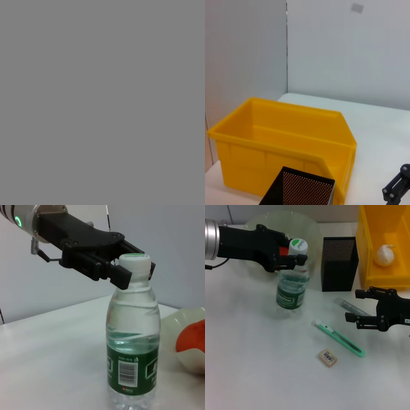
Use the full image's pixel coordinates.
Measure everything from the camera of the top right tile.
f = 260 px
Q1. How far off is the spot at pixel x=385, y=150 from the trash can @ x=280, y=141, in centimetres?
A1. 23.8 cm

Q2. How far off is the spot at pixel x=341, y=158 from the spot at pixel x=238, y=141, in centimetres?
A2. 20.4 cm

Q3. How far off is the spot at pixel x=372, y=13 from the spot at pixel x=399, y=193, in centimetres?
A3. 55.5 cm

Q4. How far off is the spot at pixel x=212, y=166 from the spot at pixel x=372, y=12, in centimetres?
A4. 56.4 cm

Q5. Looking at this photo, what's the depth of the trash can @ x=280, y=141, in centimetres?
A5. 52.6 cm

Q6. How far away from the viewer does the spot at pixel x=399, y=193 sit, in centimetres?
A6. 29.9 cm

